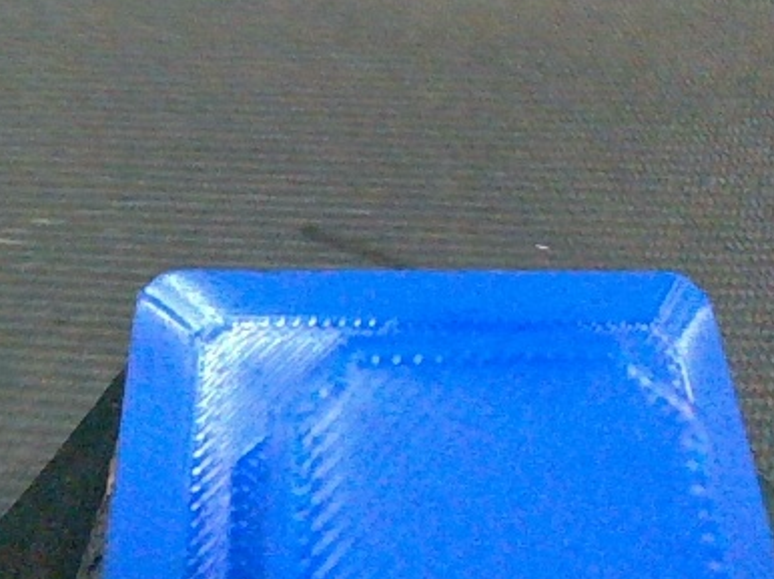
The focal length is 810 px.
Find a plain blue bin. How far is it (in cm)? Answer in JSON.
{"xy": [361, 453], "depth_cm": 6.2}
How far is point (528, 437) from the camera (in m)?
0.064
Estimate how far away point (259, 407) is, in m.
0.063
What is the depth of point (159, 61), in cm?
18.0
